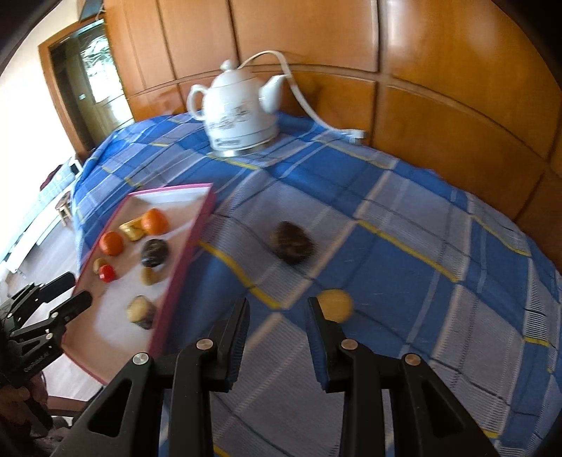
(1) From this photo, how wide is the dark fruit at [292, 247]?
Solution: approximately 0.049 meters
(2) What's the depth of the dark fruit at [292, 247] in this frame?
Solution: approximately 0.227 meters
